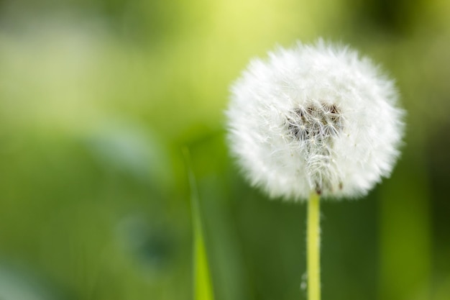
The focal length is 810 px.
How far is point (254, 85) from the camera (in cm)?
21.8
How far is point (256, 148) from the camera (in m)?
0.213
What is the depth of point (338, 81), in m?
0.208
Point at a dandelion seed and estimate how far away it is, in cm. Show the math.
Position in the image: (314, 123)
Edge pixels: (226, 113), (402, 132)
Apparent size = √((402 - 226)² + (132 - 113)²) = 177 px
Real size ≈ 4.5 cm
Distance = focal length · real size / apparent size = 810 · 4.5 / 177 = 20.6 cm
